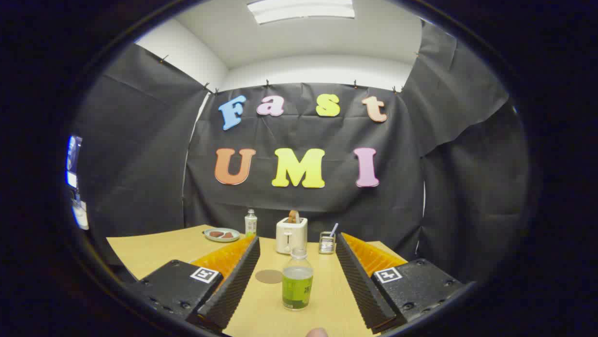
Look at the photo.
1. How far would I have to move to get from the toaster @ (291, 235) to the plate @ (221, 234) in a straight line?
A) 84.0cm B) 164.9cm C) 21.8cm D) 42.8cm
D
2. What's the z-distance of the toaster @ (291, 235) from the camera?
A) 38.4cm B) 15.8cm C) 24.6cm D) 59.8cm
D
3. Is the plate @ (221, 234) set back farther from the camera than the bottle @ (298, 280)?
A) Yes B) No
A
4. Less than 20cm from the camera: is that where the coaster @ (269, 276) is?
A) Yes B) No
B
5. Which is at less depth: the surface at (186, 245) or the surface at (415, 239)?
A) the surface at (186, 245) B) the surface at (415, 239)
A
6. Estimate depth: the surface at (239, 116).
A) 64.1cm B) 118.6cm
B
